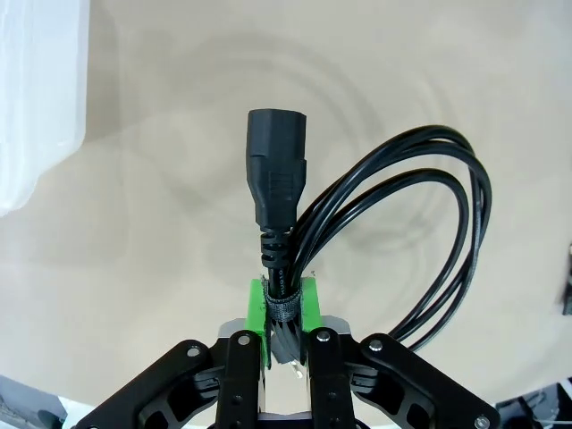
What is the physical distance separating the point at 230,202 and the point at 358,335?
184mm

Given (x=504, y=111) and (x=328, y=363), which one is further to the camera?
(x=504, y=111)

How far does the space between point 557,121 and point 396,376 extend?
318 millimetres

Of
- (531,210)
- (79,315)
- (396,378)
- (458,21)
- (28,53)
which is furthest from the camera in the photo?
(79,315)

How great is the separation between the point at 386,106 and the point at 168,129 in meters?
0.17

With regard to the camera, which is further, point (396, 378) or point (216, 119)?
point (216, 119)

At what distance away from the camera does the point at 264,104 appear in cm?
22.7

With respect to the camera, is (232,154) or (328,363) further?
(232,154)

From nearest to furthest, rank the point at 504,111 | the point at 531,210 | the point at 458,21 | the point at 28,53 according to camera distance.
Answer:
the point at 28,53 → the point at 458,21 → the point at 504,111 → the point at 531,210

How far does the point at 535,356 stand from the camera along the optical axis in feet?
1.17

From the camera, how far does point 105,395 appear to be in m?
0.34

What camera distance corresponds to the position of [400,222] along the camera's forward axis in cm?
26.6

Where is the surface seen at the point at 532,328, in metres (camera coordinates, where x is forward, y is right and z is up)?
(0.331, 0.336, -0.147)

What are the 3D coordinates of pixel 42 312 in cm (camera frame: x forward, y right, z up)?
(29.0, -28.0, -10.6)

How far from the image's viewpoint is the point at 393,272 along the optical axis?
28.3 centimetres

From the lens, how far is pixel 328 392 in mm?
80

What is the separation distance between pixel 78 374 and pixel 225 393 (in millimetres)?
381

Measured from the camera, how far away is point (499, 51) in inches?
8.28

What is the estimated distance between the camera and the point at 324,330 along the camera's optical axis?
0.11m

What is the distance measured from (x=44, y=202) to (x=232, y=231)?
18.5cm

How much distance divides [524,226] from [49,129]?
1.377ft

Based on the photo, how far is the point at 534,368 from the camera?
0.37 meters

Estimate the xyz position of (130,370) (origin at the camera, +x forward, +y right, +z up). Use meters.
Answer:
(0.320, -0.180, -0.175)
